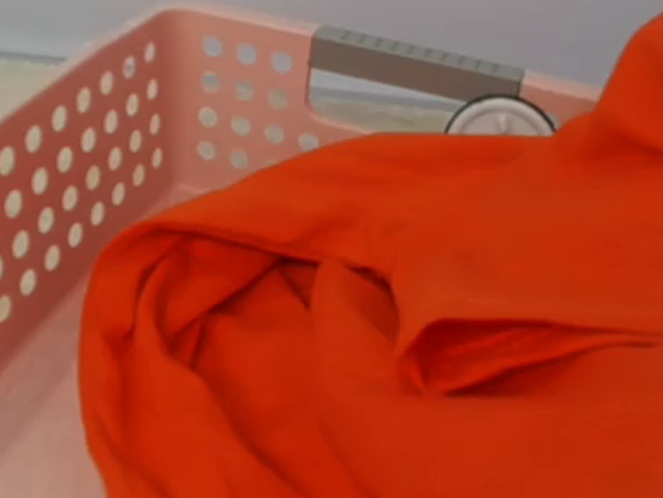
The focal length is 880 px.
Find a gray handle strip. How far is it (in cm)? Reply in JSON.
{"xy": [414, 60], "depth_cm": 33.2}
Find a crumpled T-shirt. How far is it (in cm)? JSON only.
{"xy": [504, 311], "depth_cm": 18.7}
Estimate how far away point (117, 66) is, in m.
0.304
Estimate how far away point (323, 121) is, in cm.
34.4
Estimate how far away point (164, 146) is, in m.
0.350
